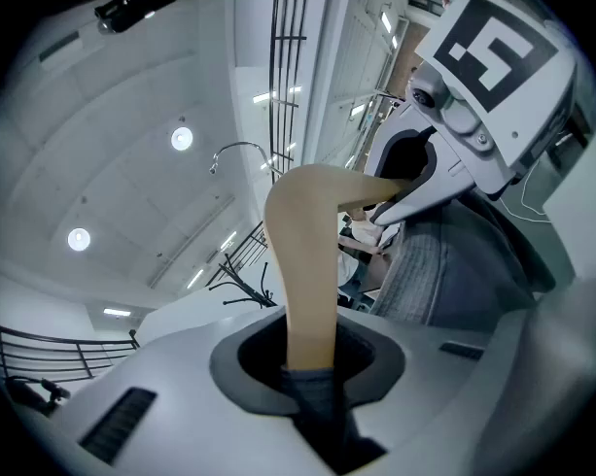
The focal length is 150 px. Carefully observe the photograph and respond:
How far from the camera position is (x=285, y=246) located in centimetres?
8.9

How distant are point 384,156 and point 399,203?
0.175ft

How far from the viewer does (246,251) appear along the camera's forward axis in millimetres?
5009

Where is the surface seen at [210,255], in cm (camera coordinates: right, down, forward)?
(-412.8, 86.4, 637.4)

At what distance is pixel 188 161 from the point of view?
3487 mm

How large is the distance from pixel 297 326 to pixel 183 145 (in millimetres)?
4351

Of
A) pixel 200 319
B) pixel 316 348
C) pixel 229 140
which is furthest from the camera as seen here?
pixel 229 140

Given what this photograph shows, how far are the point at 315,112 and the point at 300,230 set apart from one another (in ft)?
11.511

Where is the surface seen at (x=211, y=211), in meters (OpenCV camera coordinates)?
(-3.429, -1.043, 5.312)

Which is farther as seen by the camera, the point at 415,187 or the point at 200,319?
the point at 200,319

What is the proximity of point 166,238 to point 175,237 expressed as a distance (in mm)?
344

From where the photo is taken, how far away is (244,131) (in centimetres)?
392.5

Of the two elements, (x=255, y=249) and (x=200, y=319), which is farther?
(x=255, y=249)

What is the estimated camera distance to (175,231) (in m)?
4.410

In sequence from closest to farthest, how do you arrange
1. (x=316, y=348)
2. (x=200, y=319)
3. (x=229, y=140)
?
1. (x=316, y=348)
2. (x=200, y=319)
3. (x=229, y=140)

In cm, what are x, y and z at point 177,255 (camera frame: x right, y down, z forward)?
(-469.6, 72.5, 482.7)

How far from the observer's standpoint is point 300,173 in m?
0.103

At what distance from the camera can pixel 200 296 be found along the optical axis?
108.11 inches

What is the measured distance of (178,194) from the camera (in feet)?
12.577

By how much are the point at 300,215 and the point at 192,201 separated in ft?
19.152

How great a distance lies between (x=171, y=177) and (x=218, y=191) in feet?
6.053

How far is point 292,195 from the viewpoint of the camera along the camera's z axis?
9.8 centimetres
